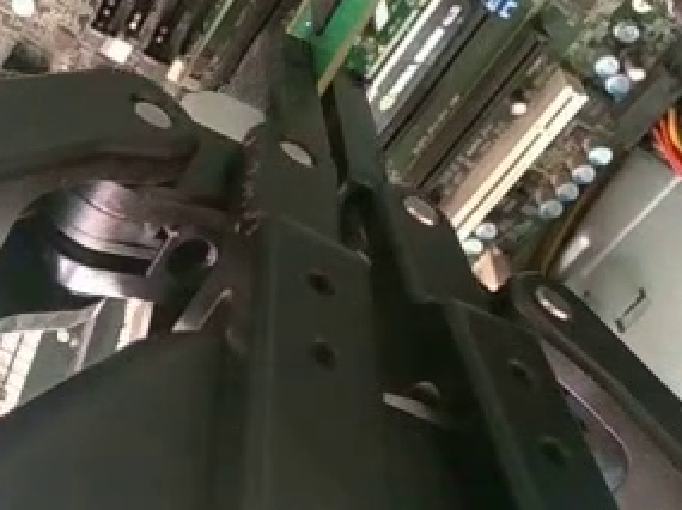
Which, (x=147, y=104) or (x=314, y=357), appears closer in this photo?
(x=314, y=357)

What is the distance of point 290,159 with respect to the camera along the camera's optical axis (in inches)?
4.85

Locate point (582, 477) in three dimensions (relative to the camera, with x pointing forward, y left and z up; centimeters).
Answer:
(9.1, -2.2, -2.0)

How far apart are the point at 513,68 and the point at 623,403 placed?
22.4 centimetres

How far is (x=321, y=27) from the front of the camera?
16.5 centimetres

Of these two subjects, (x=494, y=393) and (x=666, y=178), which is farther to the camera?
(x=666, y=178)

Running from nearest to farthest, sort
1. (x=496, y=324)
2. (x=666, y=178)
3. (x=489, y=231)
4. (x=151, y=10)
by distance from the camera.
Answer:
(x=496, y=324), (x=151, y=10), (x=666, y=178), (x=489, y=231)

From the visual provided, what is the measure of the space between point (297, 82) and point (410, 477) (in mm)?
73

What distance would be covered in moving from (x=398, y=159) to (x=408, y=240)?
235mm

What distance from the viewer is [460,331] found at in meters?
0.10

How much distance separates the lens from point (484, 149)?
355 millimetres

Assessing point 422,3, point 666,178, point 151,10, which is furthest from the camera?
point 666,178

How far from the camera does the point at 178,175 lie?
0.384ft

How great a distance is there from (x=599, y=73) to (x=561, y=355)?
0.749ft

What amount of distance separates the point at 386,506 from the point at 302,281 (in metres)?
0.03

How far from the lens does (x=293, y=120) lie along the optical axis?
13.4cm

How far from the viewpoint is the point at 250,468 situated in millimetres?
72

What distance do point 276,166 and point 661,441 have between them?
0.05 metres

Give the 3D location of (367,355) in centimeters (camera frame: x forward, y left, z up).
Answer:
(9.1, -0.2, -0.9)

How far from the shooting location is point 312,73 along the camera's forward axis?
0.15m

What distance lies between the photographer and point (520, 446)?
90 millimetres

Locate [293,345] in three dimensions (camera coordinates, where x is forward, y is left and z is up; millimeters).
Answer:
(86, 4, -8)

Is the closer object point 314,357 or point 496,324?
point 314,357
